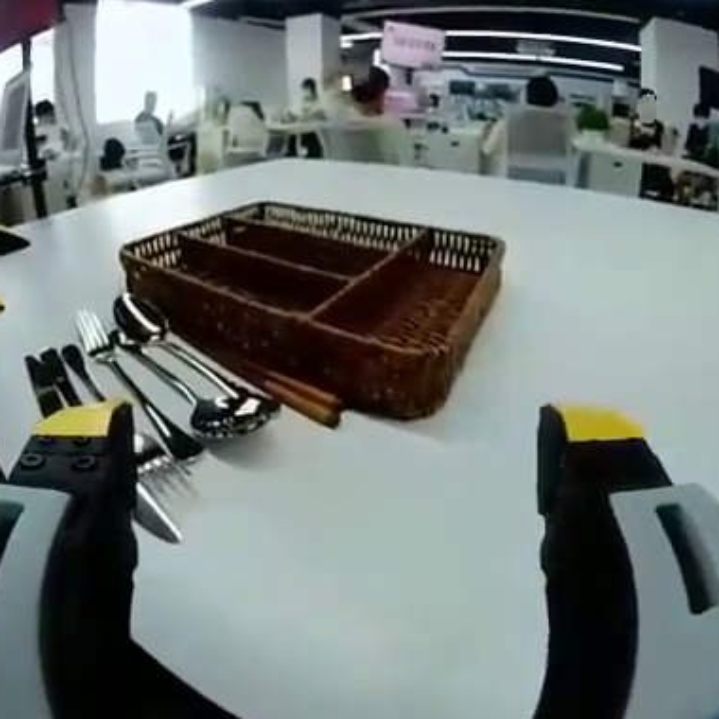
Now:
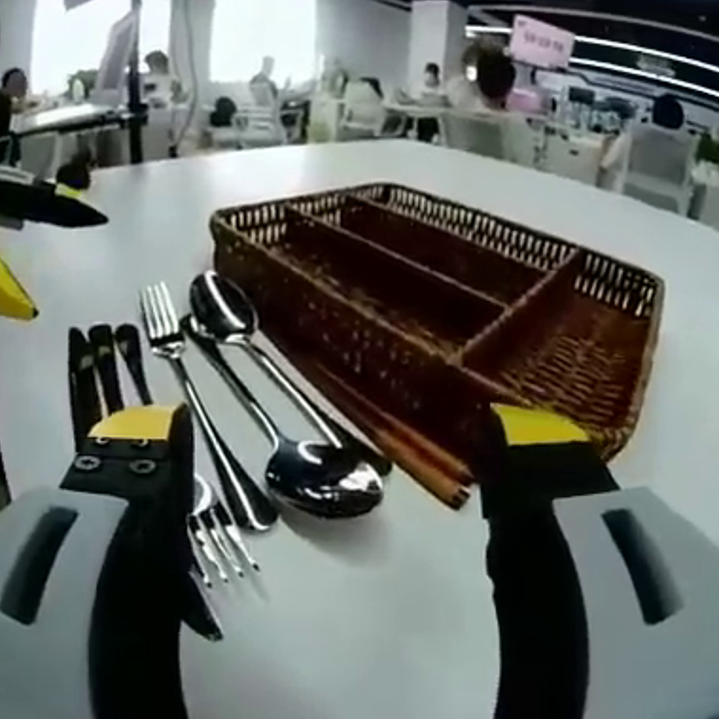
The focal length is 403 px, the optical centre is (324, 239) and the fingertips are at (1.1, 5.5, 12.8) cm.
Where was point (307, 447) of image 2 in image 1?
[218, 400]
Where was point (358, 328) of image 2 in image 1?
[241, 313]
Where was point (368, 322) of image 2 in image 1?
[245, 306]
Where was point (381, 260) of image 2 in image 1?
[258, 264]
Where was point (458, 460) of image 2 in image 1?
[329, 394]
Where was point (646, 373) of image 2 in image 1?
[474, 313]
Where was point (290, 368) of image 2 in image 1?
[198, 353]
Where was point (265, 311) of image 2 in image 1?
[173, 316]
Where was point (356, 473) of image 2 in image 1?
[247, 403]
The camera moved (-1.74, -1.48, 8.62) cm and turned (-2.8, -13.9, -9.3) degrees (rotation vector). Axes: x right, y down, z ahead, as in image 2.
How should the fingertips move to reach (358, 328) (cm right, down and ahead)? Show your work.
Same point in image 1: (241, 313)
Lens distortion: small
Corrected for the turn = (241, 313) rotated by (2.8, 13.9, 9.3) degrees = (331, 285)
Parallax in y = 285 - 328 = -43 px
Pixels from centre = 285 - 239 = 46 px
Depth = (focal length * move down - pixels from centre * move ahead) / parallax = (403 * (-1.48) - 46 * 8.62) / (-43) = (-596.44 - 396.52) / (-43) = -992.96 / (-43) = 23.1 cm
Right of the camera = (x - centre x) * depth / focal length = (358 - 324) * 23.1 / 403 = 1.9 cm
Down from the camera = (y - centre y) * depth / focal length = (328 - 239) * 23.1 / 403 = 5.1 cm
From the fingertips = (right, down, depth) - fingertips = (1.9, 5.1, 23.1) - (1.1, 5.5, 12.8) = (0.8, -0.4, 10.3) cm
Between the fingers? no
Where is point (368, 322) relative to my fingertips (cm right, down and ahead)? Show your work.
Same point in image 1: (245, 306)
Lens distortion: small
Corrected for the turn = (245, 306) rotated by (2.8, 13.9, 9.3) degrees = (336, 279)
Parallax in y = 279 - 322 = -43 px
Pixels from centre = 279 - 239 = 40 px
Depth = (focal length * move down - pixels from centre * move ahead) / parallax = (403 * (-1.48) - 40 * 8.62) / (-43) = (-596.44 - 344.8) / (-43) = -941.24 / (-43) = 21.9 cm
Right of the camera = (x - centre x) * depth / focal length = (368 - 324) * 21.9 / 403 = 2.4 cm
Down from the camera = (y - centre y) * depth / focal length = (322 - 239) * 21.9 / 403 = 4.5 cm
From the fingertips = (right, down, depth) - fingertips = (2.4, 4.5, 21.9) - (1.1, 5.5, 12.8) = (1.3, -1.0, 9.1) cm
Between the fingers? no
